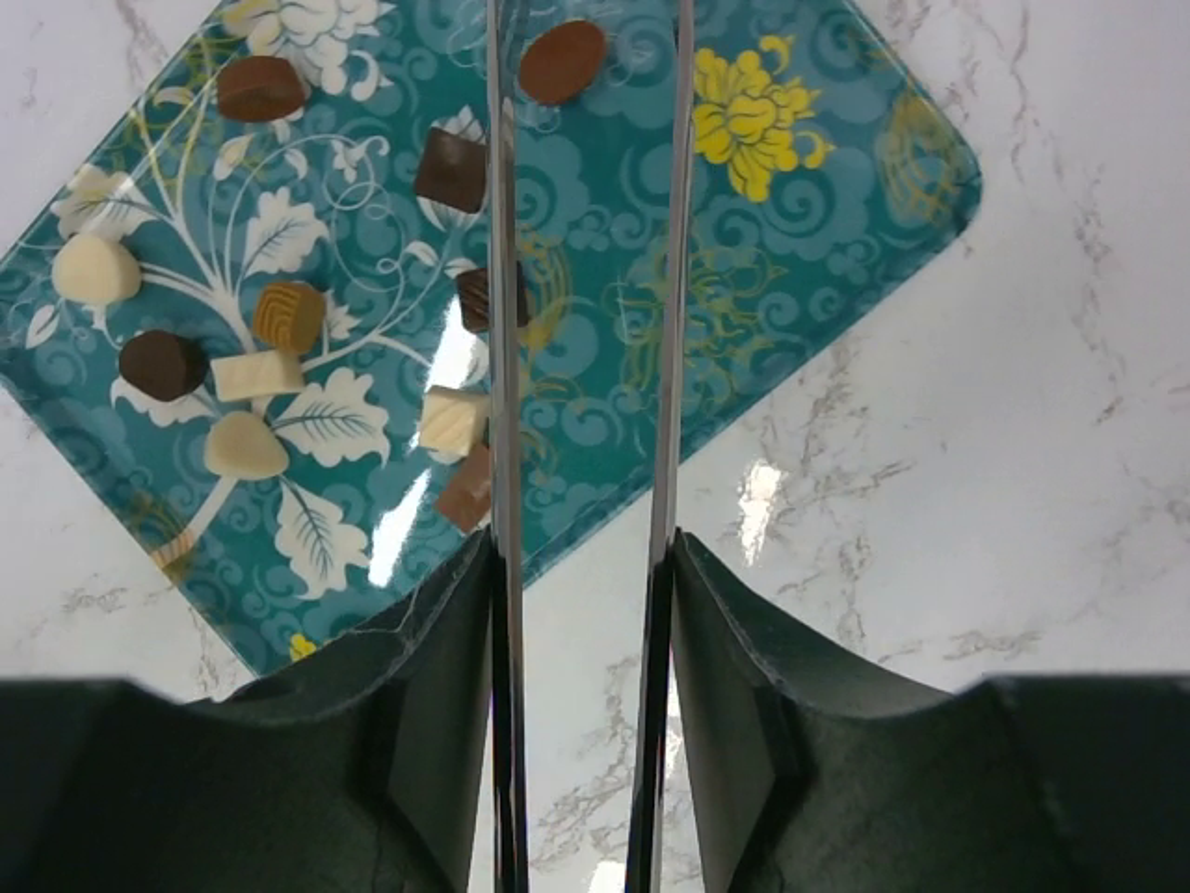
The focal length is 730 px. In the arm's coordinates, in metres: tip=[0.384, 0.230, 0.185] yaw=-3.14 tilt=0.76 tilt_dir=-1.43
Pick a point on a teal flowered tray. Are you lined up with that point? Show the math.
Teal flowered tray: at (837, 181)
Going straight down, the gripper lands at: (638, 453)
Offset right in the picture: about 0.078 m
Offset up in the picture: about 0.109 m
Picture right, in the arm's axes = (cos(yaw), sin(yaw)) = (cos(-3.14), sin(-3.14)) = (-1.000, -0.002)
Picture up, in the arm's axes = (-sin(yaw), cos(yaw)) = (0.002, -1.000)
Move = offset right * picture right + offset up * picture up = 0.078 * (-1.000, -0.002) + 0.109 * (0.002, -1.000) = (-0.078, -0.109) m
Target = tip + move = (0.384, 0.230) + (-0.078, -0.109) = (0.306, 0.121) m
Distance to move = sqrt((-0.078)^2 + (-0.109)^2) = 0.134 m
Lined up (within 0.02 m)? 0.134 >= 0.02, so no
